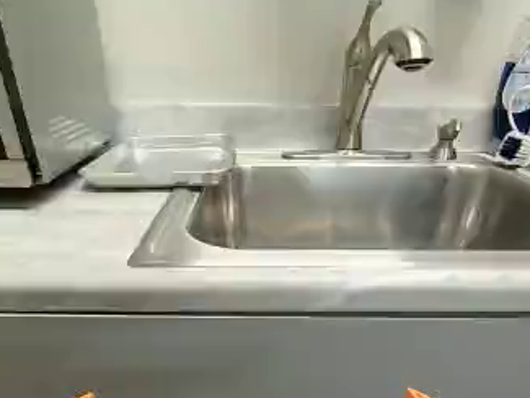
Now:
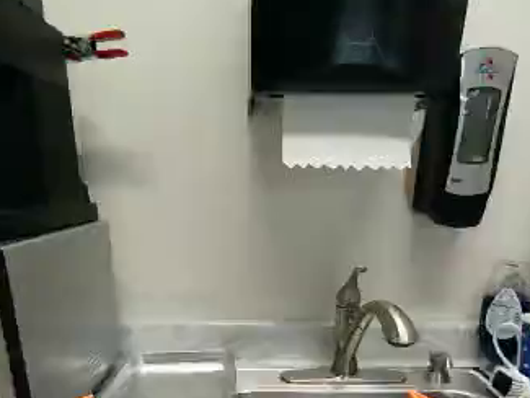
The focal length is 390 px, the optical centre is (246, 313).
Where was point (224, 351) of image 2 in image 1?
[224, 135]
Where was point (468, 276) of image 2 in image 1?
[490, 46]
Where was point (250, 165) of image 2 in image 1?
out of view
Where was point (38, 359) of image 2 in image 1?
[24, 64]
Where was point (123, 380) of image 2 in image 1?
[119, 161]
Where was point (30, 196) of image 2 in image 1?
out of view
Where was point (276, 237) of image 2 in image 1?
out of view
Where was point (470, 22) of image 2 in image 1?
out of view
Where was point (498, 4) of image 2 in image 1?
out of view
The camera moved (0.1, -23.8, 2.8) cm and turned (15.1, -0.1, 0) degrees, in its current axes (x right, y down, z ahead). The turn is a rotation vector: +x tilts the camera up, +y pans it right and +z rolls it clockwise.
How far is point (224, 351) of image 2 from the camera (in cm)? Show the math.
Same point in image 1: (224, 135)
Lens distortion: small
Corrected for the turn = (224, 135) rotated by (-15.1, 0.1, 0) degrees = (226, 248)
Disparity in y = 248 − 351 = -103 px
Pixels from centre = 248 − 313 = -65 px
Depth = (focal length × move down − pixels from centre × move ahead) ÷ disparity = (390 × (-23.8) − (-65) × 2.8) ÷ (-103) = (-9282 − (-182)) ÷ (-103) = -9100 ÷ (-103) = 88.3 cm
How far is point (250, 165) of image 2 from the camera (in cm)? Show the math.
Same point in image 1: out of view, so can't triangulate
Estimated depth ≈ 80.3 cm
